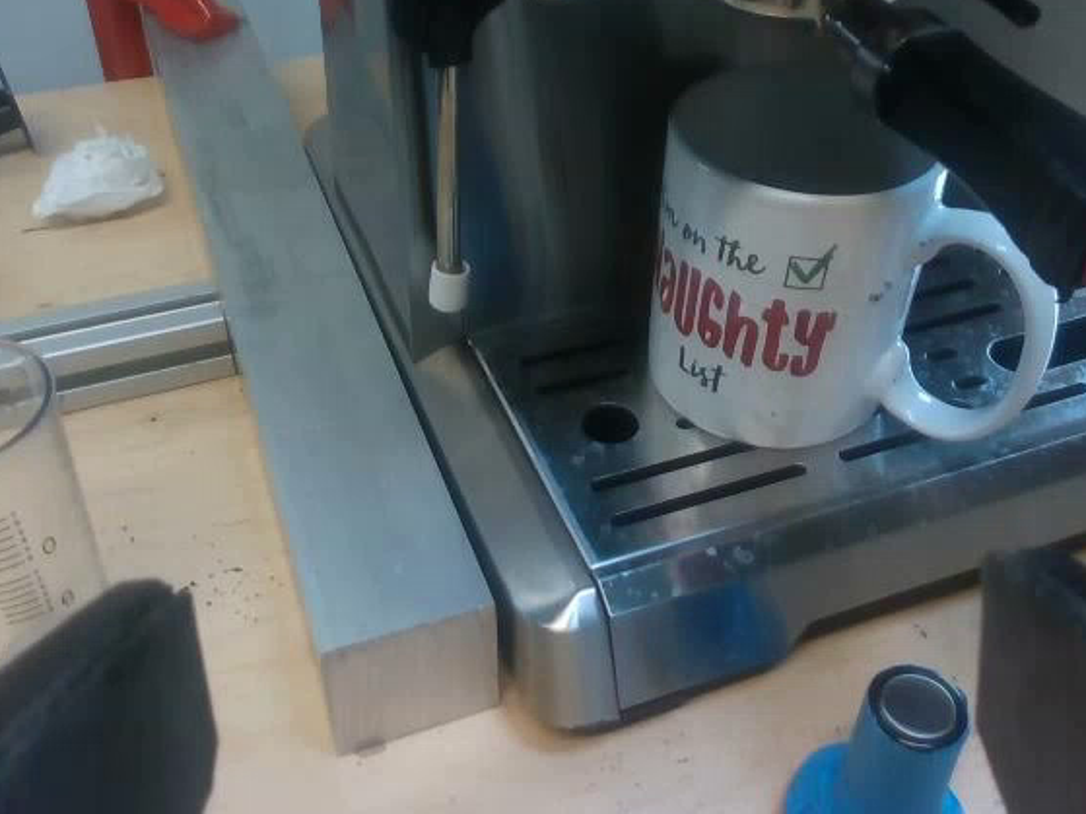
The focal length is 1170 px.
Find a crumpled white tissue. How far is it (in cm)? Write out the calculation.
Location: (101, 177)
Endpoints: (39, 196), (151, 159)
Apparent size = sqrt((151 - 39)^2 + (196 - 159)^2) = 118 px
True size: about 5.3 cm
Distance from the camera = focal length * true size / apparent size = 1170 * 5.3 / 118 = 52.6 cm
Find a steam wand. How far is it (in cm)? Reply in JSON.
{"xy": [445, 173], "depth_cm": 35.9}
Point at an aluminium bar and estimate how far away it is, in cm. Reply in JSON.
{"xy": [305, 385], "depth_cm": 39.8}
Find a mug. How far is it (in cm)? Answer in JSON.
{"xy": [791, 290], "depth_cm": 33.1}
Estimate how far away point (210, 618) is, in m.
0.384
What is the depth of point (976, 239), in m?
0.323
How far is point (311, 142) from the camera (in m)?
0.518
